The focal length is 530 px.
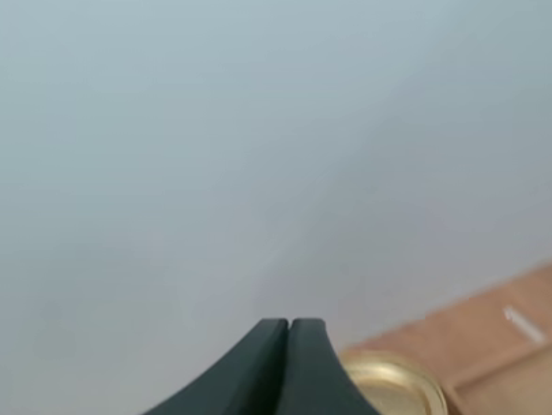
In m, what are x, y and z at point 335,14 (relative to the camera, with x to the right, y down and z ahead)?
(0.060, -0.193, 0.527)

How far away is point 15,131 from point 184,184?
0.155 metres

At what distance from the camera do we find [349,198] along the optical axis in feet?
2.013

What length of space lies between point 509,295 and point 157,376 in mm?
402

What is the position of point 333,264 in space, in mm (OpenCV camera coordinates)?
(70, 69, 642)

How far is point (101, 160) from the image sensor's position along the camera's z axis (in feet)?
1.738

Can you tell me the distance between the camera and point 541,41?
0.598 meters

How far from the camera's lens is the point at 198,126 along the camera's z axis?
0.539m

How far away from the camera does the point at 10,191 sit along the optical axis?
52.1cm

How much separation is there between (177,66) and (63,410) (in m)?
0.403

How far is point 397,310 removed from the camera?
0.564 metres

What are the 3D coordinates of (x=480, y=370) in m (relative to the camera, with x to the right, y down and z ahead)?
(0.176, 0.141, 0.438)

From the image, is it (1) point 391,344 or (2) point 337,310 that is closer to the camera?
(1) point 391,344

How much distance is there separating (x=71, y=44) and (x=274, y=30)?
0.593ft

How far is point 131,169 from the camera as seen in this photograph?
540 mm

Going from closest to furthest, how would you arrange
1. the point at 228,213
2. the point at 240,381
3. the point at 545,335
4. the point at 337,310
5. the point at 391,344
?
1. the point at 240,381
2. the point at 545,335
3. the point at 391,344
4. the point at 228,213
5. the point at 337,310

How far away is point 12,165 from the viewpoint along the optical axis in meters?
0.512

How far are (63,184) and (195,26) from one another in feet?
0.638

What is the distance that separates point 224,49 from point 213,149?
0.099m

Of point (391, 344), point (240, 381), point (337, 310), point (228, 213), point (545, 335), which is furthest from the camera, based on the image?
point (337, 310)

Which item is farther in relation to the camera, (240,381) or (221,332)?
(221,332)

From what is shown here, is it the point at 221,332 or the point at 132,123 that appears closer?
the point at 132,123

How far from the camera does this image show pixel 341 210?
2.024ft
